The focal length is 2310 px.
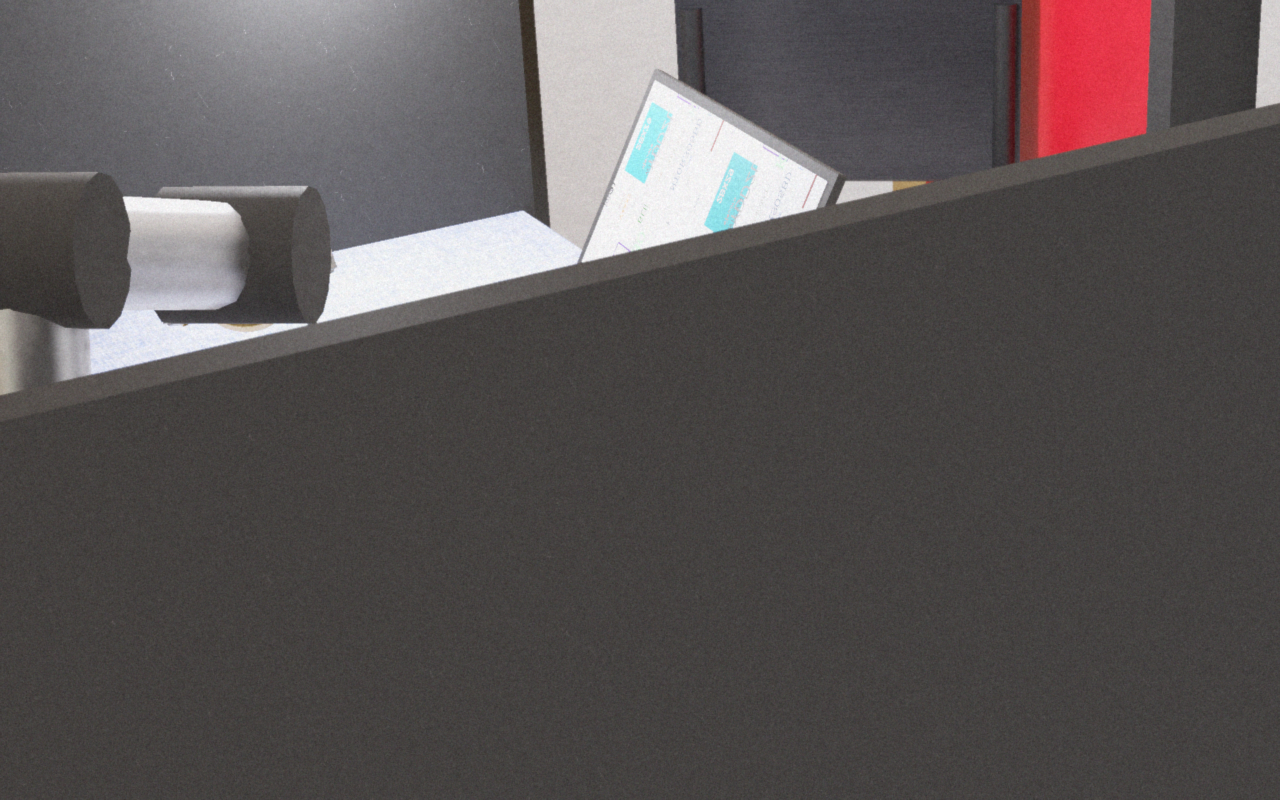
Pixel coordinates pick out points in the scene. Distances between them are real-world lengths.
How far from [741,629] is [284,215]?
0.659 metres

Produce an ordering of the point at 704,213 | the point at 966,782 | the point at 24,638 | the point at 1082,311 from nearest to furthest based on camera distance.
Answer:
the point at 24,638 < the point at 1082,311 < the point at 966,782 < the point at 704,213

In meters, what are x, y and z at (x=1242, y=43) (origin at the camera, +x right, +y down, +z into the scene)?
(0.667, -0.395, 2.556)

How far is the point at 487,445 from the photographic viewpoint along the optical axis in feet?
2.475

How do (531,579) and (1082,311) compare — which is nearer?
(531,579)

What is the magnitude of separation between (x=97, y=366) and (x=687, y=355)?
118.9 cm

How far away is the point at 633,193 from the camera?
1.889m

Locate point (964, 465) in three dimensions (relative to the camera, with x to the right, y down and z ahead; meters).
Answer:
(0.120, 0.024, 0.851)

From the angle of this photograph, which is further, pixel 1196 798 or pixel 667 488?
pixel 1196 798

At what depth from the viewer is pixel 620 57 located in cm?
565.5

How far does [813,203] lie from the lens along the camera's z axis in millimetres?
1655

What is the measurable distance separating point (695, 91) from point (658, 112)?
52 millimetres

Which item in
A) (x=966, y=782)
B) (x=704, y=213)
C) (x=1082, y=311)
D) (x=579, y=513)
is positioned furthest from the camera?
(x=704, y=213)

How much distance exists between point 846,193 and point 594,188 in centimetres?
52.2

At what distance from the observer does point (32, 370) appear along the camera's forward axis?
125.3 centimetres

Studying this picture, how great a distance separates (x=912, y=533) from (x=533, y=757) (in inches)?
6.43

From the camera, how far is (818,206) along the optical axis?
1649mm

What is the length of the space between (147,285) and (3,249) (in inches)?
4.45

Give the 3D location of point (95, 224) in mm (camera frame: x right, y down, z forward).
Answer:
(-296, -95, 1255)

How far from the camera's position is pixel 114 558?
0.707 meters

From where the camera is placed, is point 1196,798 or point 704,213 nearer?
point 1196,798

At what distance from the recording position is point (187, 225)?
1.357 meters

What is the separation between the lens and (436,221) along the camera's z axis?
83.87 inches
